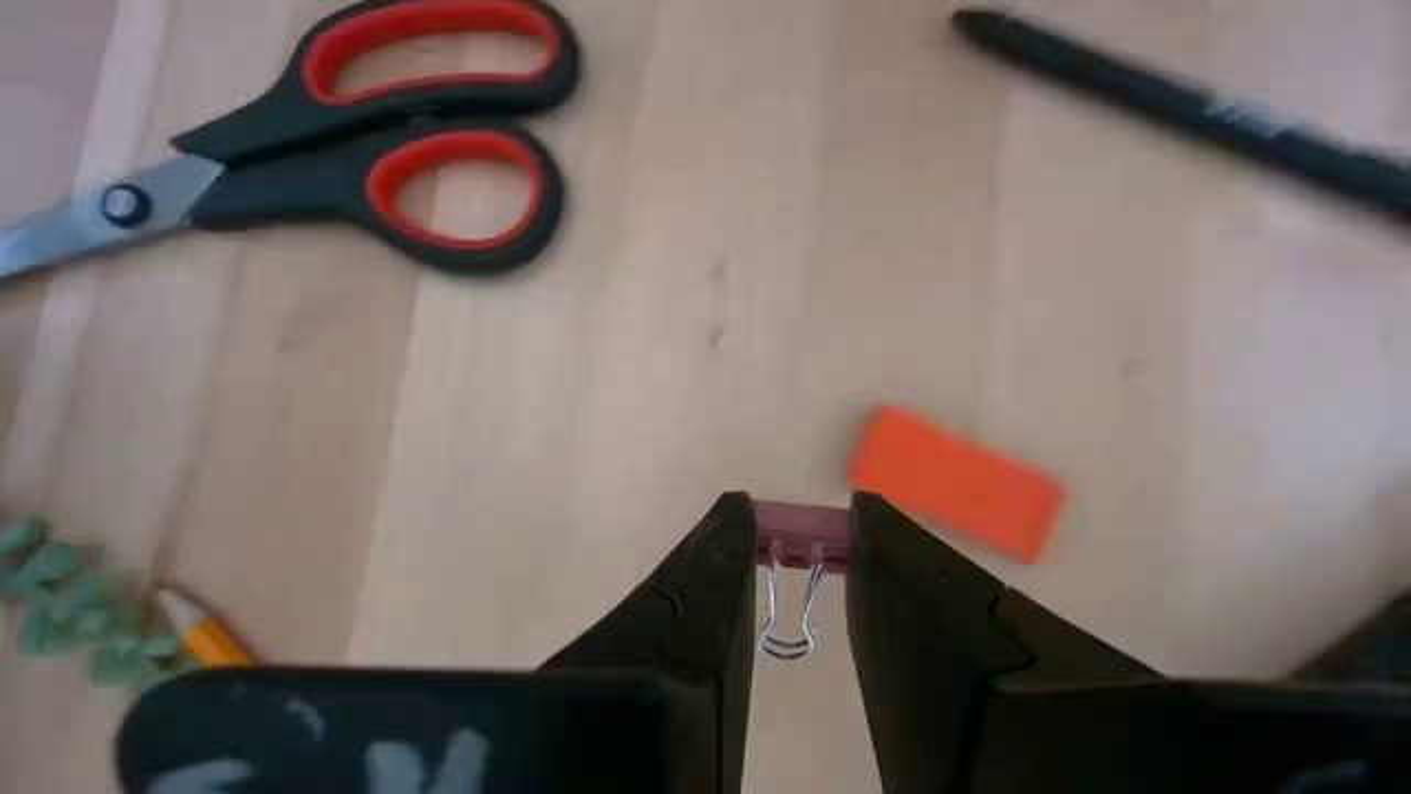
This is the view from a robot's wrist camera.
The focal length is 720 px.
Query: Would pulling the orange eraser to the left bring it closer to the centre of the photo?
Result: Yes
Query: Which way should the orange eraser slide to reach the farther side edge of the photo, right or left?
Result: Left
